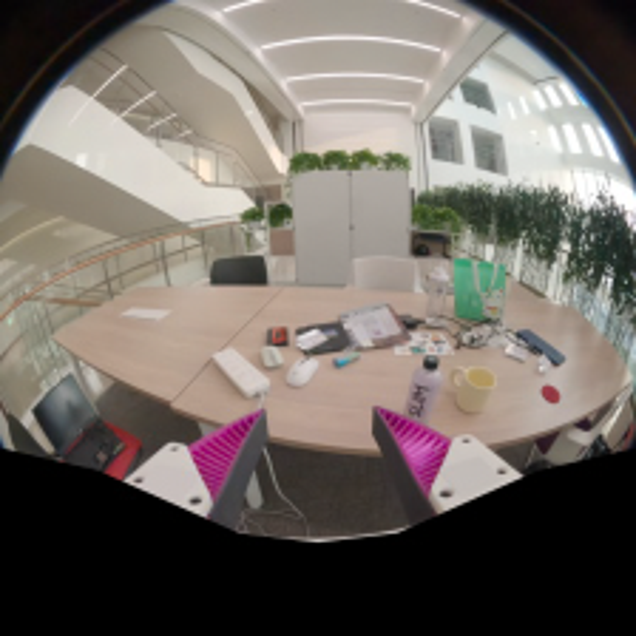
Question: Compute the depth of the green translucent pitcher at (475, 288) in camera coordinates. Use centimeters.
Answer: 90.1 cm

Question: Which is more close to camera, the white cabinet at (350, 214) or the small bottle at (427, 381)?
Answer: the small bottle

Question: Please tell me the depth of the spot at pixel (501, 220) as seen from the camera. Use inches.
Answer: 115.5 in

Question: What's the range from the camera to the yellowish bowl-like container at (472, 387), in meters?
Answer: 0.472 m

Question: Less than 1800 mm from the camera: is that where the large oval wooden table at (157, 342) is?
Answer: yes

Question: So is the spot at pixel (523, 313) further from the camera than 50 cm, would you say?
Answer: yes

